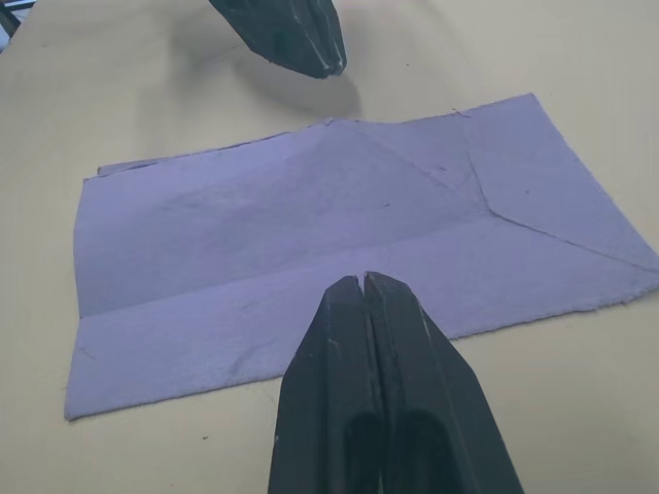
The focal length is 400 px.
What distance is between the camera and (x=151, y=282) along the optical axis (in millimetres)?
113

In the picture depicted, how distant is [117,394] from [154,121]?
10.4 centimetres

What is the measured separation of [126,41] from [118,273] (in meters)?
0.138

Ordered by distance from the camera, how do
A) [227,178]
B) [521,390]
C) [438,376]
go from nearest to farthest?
[438,376], [521,390], [227,178]

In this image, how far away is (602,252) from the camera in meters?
0.101

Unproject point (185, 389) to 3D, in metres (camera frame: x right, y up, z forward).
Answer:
(-0.034, -0.034, 0.094)

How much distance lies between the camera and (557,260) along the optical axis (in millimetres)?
102

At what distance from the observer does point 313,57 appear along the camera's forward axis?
122mm

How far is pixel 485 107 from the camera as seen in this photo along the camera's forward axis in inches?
5.38

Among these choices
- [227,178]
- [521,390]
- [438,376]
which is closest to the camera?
[438,376]

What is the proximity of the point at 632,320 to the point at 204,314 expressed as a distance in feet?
0.343

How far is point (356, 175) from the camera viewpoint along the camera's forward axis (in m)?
0.124

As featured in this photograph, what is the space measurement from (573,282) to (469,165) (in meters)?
0.045

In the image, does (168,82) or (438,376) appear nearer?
(438,376)

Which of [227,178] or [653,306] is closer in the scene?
[653,306]

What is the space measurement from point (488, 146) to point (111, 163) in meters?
0.129

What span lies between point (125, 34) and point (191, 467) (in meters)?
0.200

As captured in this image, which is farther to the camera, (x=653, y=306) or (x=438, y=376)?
(x=653, y=306)

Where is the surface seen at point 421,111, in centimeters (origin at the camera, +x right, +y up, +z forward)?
(3.2, 4.6, 14.1)

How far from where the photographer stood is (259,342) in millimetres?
99

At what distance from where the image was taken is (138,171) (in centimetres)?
13.5

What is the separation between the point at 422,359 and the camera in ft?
0.213

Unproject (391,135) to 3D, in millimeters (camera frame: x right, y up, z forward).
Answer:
(20, 35, 131)
